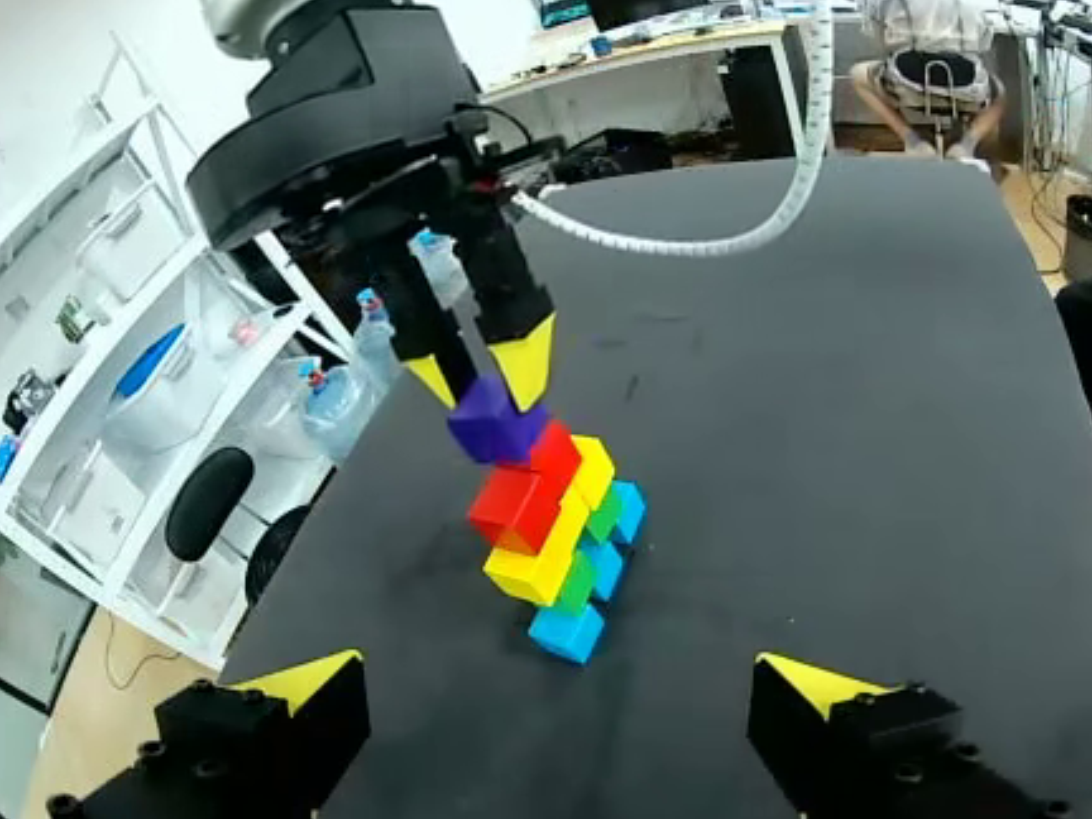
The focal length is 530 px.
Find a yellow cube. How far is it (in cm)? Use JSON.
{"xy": [534, 580], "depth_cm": 26.0}
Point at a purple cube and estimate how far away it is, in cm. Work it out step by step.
Pixel: (489, 428)
Edge pixels: (461, 402), (529, 446)
Apparent size = sqrt((529 - 461)^2 + (446 - 402)^2) = 81 px
Physical size ≈ 3.7 cm
Distance from the camera = focal length * physical size / apparent size = 530 * 3.7 / 81 = 24.2 cm
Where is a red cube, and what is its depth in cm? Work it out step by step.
Pixel: (516, 506)
Edge pixels: (480, 490), (548, 528)
Apparent size = sqrt((548 - 480)^2 + (528 - 490)^2) = 78 px
Physical size ≈ 3.9 cm
Distance from the camera = focal length * physical size / apparent size = 530 * 3.9 / 78 = 26.5 cm
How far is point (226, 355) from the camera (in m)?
1.506
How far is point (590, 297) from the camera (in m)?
0.552
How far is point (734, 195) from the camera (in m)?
0.589
